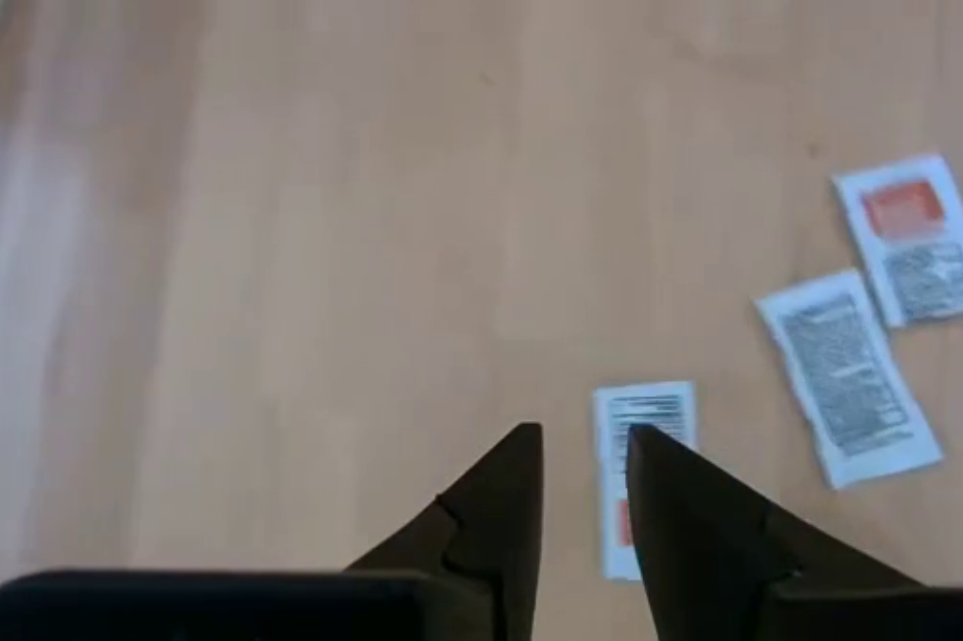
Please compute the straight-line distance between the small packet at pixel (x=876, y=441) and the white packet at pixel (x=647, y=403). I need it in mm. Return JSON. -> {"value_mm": 70}
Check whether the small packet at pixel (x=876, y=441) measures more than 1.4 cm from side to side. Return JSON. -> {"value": true}
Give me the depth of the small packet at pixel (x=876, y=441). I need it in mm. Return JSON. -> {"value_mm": 189}
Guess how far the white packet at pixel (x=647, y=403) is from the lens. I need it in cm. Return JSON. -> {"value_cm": 20.5}
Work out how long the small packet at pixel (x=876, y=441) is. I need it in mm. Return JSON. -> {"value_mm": 64}
